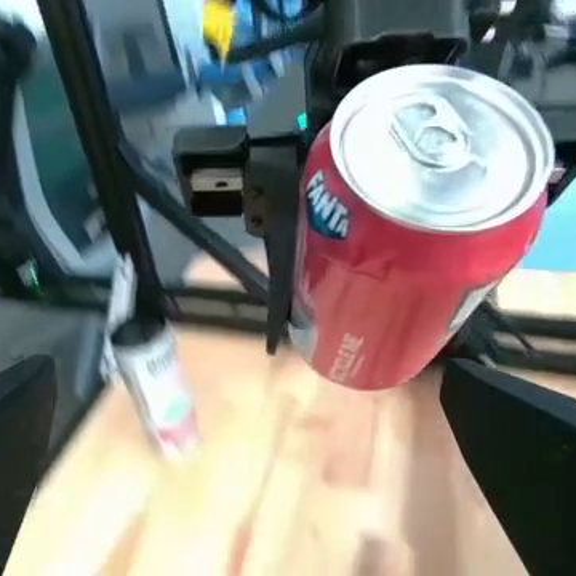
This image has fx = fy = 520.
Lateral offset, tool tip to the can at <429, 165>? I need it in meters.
Right: 0.043 m
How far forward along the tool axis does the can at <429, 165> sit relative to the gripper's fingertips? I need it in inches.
About 1.4 in
